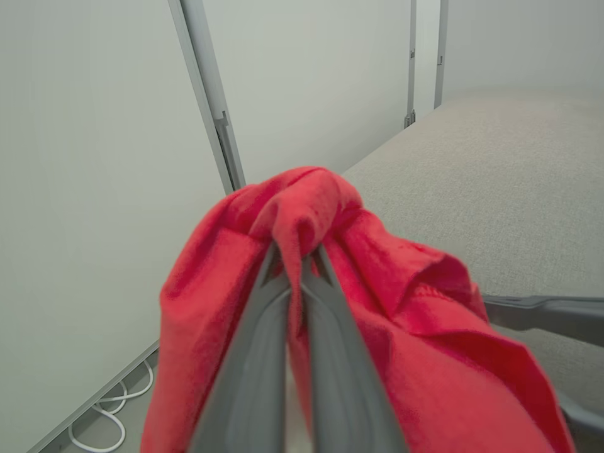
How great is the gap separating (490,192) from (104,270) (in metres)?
0.709

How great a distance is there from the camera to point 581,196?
45.3cm

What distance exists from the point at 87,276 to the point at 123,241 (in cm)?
8.6

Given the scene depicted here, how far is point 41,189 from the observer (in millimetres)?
480

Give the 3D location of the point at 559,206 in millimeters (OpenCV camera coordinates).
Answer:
(380, -29, 440)

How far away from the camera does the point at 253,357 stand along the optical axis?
0.062m

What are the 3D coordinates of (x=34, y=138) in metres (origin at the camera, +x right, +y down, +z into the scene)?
(-0.412, -0.135, 0.457)

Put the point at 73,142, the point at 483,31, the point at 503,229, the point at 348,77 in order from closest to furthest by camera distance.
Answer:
the point at 503,229
the point at 73,142
the point at 348,77
the point at 483,31

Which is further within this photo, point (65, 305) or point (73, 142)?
point (65, 305)

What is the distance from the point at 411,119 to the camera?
5.159ft

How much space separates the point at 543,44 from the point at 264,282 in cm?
147.9

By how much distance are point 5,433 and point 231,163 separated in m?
0.676

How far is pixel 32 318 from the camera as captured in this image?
0.511 meters

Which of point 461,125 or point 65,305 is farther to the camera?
point 461,125

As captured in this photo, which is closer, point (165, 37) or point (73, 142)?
point (73, 142)

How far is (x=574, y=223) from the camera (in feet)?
1.343

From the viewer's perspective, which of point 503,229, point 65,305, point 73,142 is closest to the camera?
point 503,229

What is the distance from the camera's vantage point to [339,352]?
0.062 m

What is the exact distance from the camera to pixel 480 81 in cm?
125.8

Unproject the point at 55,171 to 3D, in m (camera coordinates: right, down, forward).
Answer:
(-0.402, -0.090, 0.488)

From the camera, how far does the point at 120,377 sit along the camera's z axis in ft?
2.193

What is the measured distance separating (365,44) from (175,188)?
0.870 m

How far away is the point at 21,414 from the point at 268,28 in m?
0.952
